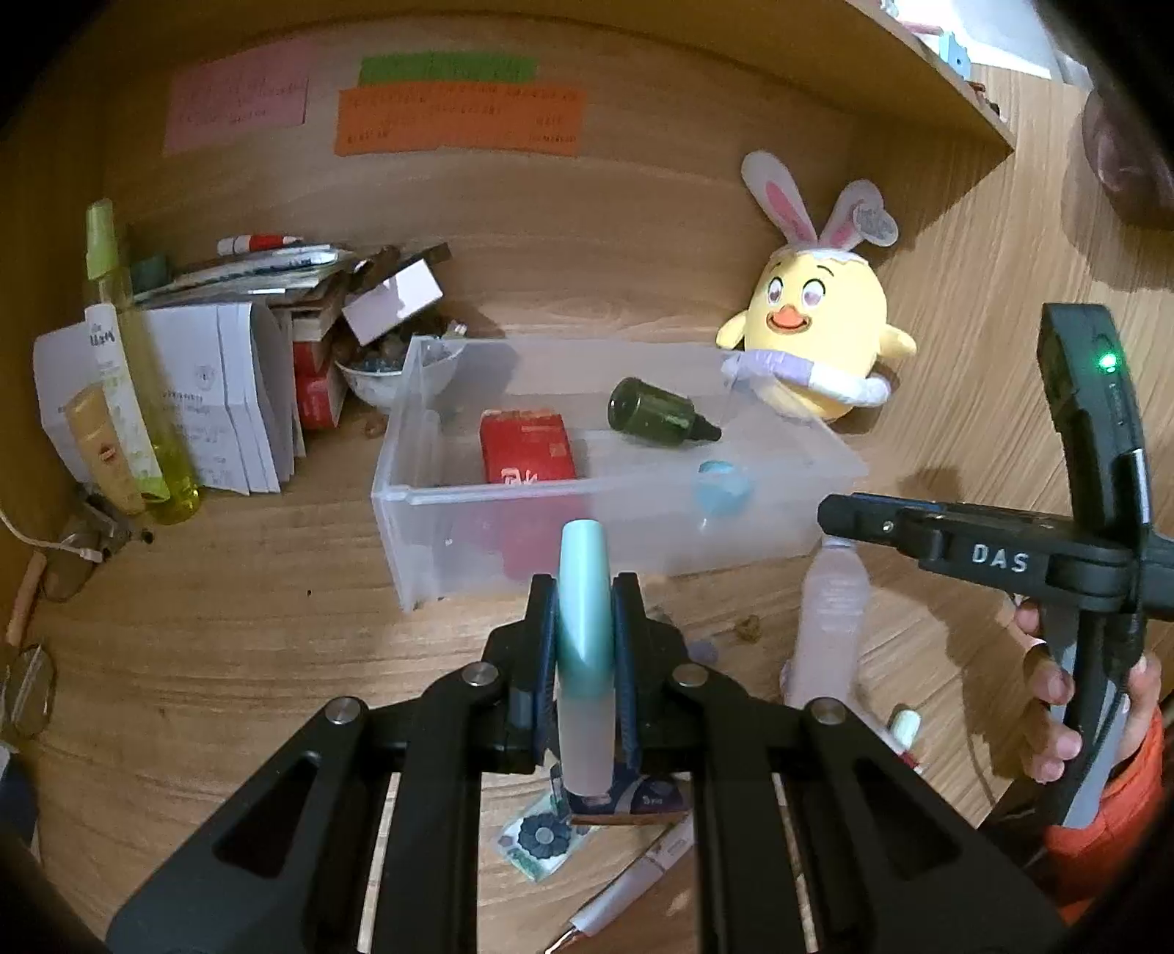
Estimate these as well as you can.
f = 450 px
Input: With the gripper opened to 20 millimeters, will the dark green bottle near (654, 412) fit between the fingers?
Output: No.
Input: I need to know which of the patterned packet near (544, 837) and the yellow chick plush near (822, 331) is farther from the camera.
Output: The more distant is the yellow chick plush.
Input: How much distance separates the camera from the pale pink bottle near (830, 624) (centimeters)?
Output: I'd estimate 16.3 centimeters.
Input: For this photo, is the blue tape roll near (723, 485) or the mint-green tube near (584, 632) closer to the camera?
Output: The mint-green tube is the nearer one.
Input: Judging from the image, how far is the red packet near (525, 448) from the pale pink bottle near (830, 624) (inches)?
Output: It comes to 7.9 inches.
